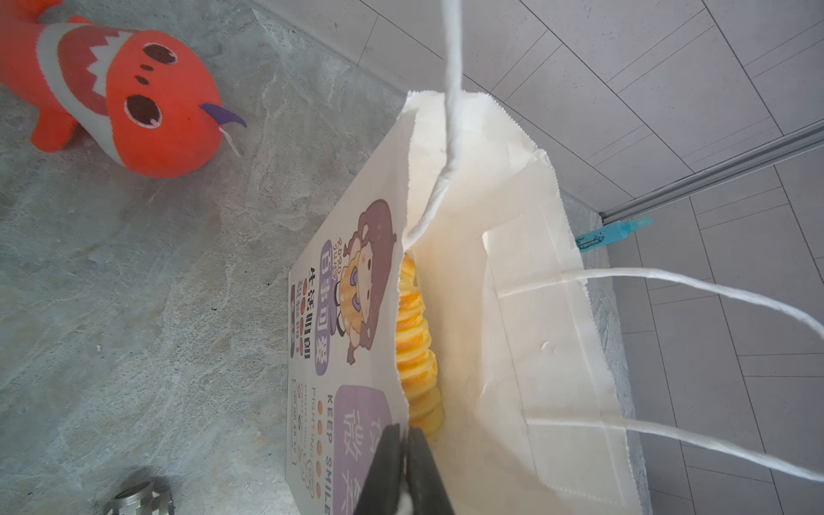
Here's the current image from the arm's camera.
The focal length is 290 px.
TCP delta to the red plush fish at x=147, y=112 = Left 20.5 centimeters / up 9.2 centimeters / forward 20.9 centimeters
